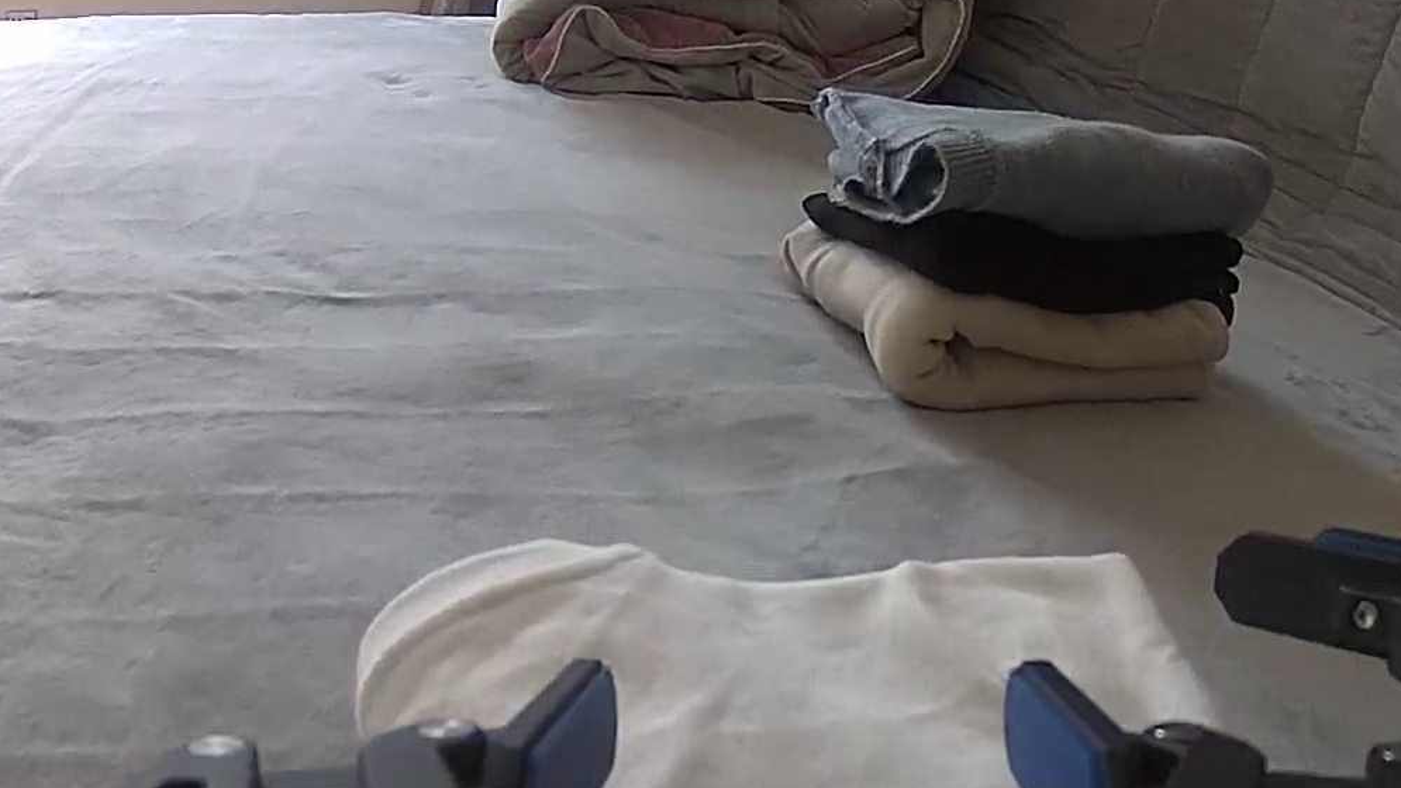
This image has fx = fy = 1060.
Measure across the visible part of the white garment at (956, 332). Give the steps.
True size ~ 20.4 cm
Endpoints: (820, 306), (1208, 382)
Apparent size = sqrt((1208 - 820)**2 + (382 - 306)**2) = 395 px
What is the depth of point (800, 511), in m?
0.367
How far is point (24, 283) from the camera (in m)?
0.400
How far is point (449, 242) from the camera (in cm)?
53.9
